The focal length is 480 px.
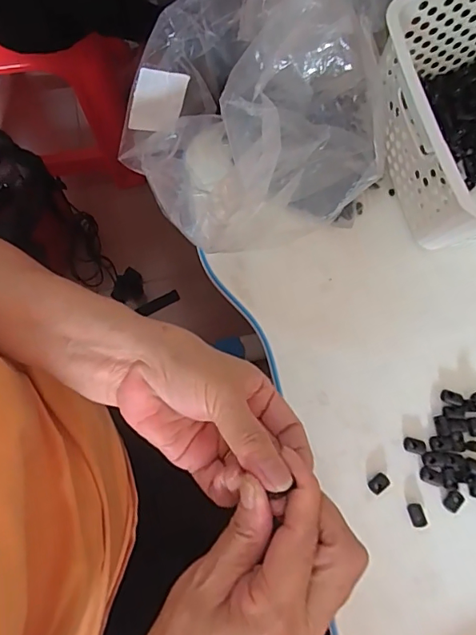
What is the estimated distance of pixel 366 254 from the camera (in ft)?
1.484

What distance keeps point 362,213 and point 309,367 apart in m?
0.153

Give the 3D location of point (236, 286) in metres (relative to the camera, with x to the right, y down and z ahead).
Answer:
(-0.003, -0.031, 0.429)

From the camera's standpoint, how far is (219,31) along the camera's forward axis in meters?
0.387

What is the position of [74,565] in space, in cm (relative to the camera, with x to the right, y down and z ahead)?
(-11.6, 16.8, 35.9)

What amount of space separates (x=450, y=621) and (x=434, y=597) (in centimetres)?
1.6

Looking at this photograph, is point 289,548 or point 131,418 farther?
point 131,418

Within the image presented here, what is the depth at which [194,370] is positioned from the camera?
274 millimetres

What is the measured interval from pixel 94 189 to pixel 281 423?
33.17 inches

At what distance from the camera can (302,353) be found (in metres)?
0.429

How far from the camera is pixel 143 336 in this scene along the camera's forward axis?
28.8 centimetres

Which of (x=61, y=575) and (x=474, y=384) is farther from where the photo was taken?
(x=474, y=384)

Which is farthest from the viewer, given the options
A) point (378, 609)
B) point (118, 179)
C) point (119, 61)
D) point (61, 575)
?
point (118, 179)

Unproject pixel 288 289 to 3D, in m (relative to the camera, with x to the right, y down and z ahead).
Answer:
(0.044, -0.029, 0.440)

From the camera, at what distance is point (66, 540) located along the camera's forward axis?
1.157 feet

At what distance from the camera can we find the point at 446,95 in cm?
46.9

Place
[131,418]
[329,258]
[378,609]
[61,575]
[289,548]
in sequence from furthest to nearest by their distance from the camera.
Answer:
[329,258], [378,609], [61,575], [131,418], [289,548]

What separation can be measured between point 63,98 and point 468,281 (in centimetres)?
111.2

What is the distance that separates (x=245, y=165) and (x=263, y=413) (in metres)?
0.166

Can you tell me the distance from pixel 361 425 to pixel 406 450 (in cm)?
3.8

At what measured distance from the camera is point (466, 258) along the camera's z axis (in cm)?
46.4

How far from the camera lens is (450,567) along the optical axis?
16.07 inches

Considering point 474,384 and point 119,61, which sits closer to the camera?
point 474,384
